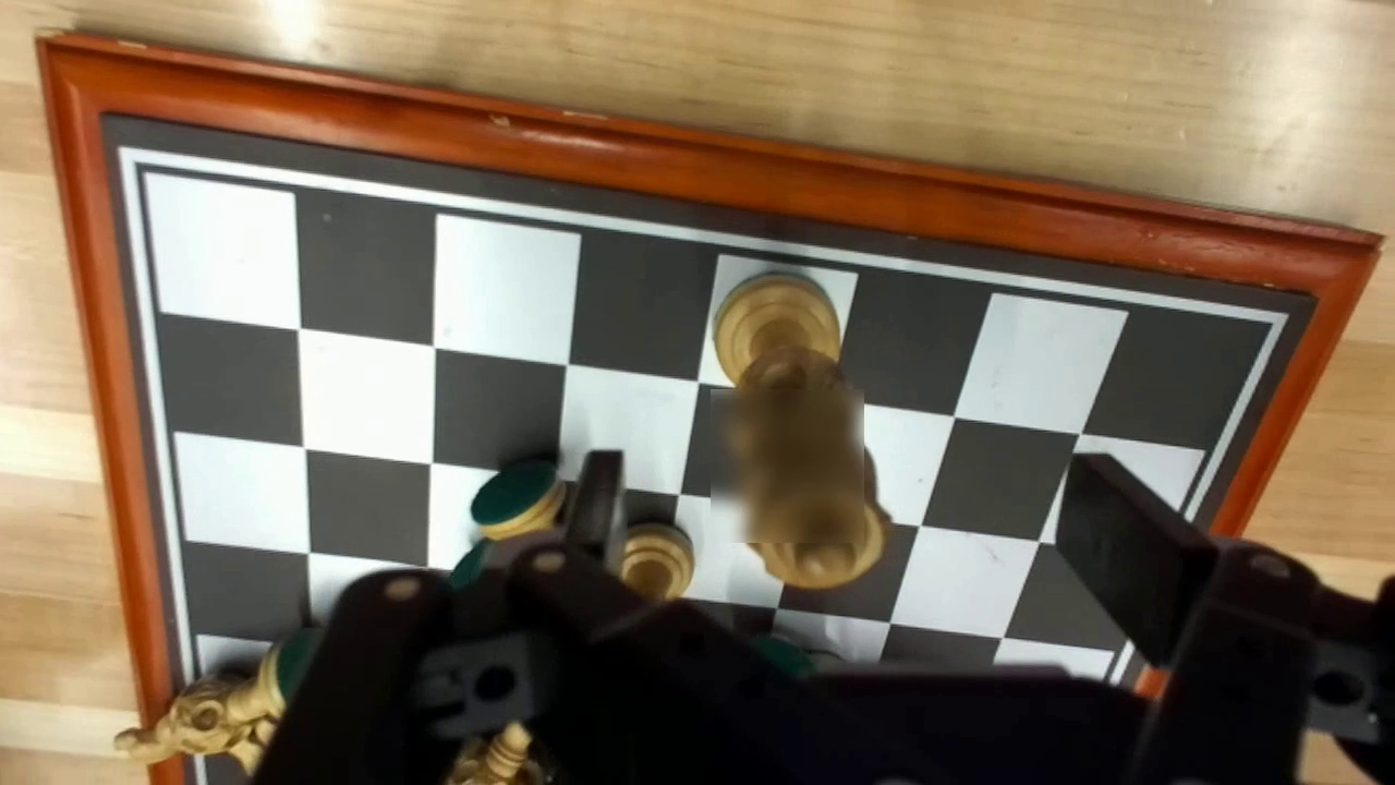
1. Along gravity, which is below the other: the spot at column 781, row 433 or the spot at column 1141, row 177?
spot at column 1141, row 177
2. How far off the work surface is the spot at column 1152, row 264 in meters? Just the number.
0.015
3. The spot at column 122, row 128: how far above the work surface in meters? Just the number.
0.017
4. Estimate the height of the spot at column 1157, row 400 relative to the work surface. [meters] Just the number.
0.018
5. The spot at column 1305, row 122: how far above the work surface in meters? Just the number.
0.000
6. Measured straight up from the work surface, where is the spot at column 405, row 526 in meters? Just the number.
0.017
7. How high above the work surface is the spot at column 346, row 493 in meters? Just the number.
0.017
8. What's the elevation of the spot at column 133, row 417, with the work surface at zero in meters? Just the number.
0.016
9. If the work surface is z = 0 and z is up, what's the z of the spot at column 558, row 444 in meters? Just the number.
0.018
